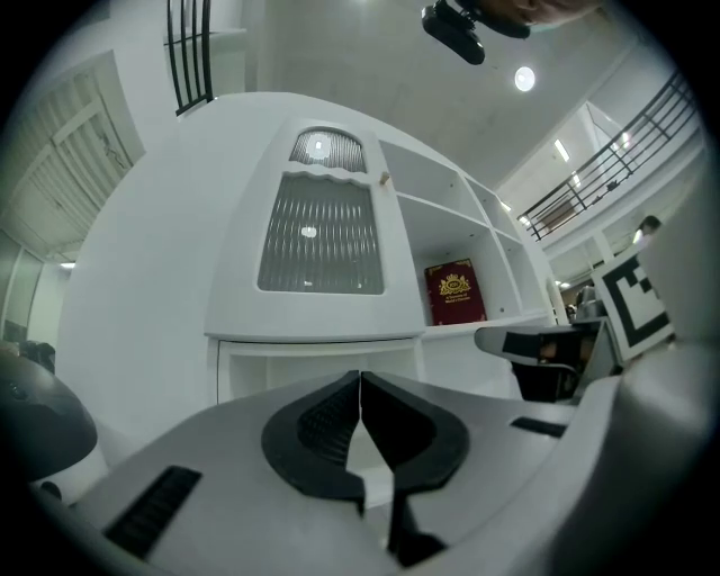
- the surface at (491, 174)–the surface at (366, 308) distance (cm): 662.3
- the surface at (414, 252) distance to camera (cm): 62.4
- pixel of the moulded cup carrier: No moulded cup carrier visible.
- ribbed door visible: YES.
